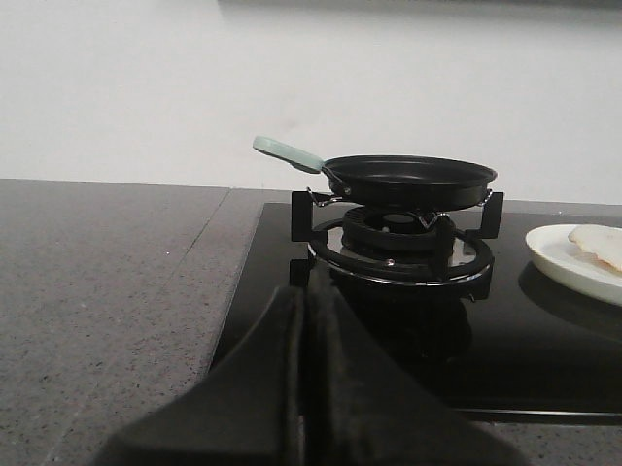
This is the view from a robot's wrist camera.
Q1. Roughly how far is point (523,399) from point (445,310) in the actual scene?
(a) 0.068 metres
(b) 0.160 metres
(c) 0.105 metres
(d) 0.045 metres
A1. c

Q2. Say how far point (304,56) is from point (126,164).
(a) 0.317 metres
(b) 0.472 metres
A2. a

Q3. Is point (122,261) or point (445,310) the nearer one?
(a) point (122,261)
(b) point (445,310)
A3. b

